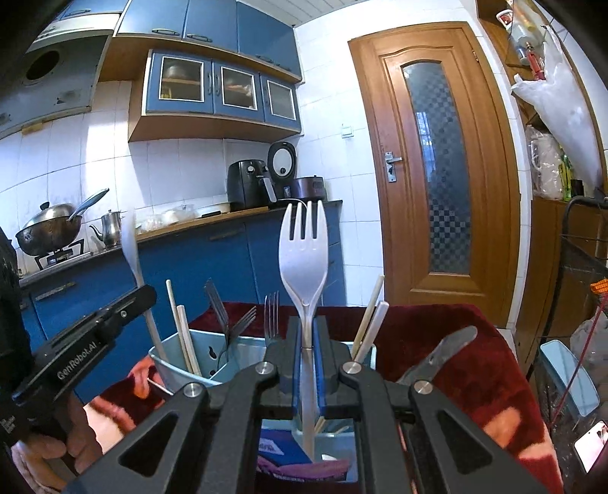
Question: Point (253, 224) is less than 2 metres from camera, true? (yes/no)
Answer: Yes.

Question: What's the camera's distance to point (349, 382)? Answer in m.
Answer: 0.073 metres.

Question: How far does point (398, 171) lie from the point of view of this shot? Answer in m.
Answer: 1.177 metres.

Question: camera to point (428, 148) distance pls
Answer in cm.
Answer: 103.8 centimetres.

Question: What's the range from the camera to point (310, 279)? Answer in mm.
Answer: 126 millimetres.

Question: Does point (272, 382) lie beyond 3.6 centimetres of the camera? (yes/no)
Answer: Yes.

